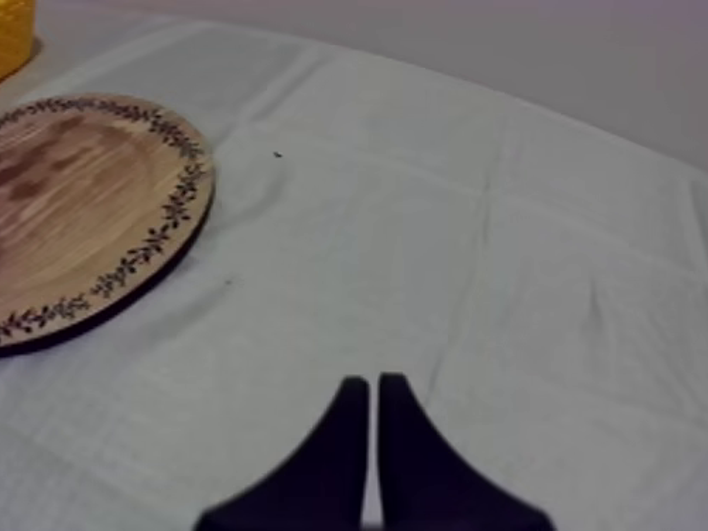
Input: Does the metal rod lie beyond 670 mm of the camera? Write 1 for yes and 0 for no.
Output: No metal rod in view, so I can't say.
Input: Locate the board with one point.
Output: [75, 185]
